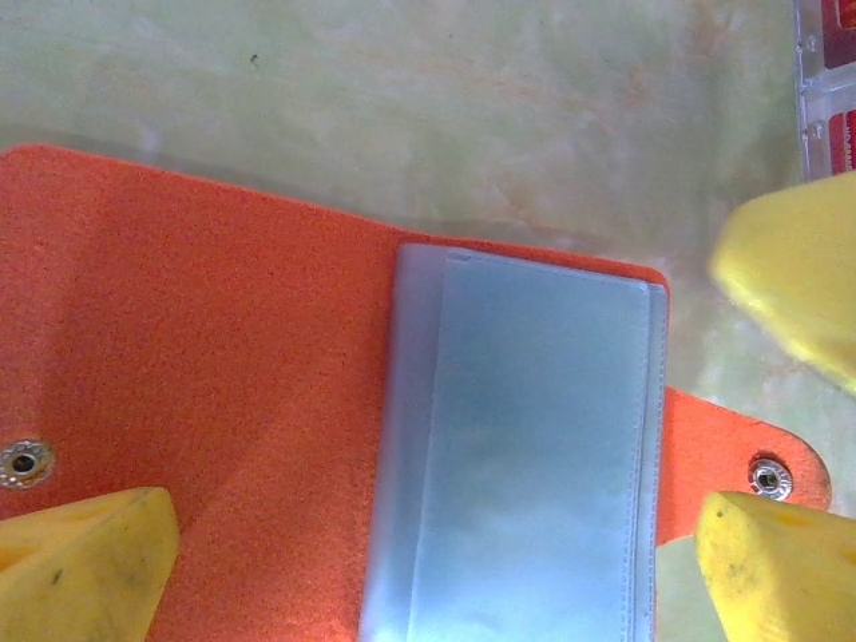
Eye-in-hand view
the small metal snap stud at column 28, row 458 target offset from fingertips (centimetres)	7 left, then 1 up, then 1 back
the card holder at column 515, row 520 horizontal offset from tool tip (centimetres)	2 right
the card holder at column 515, row 520 z-depth (centimetres)	12
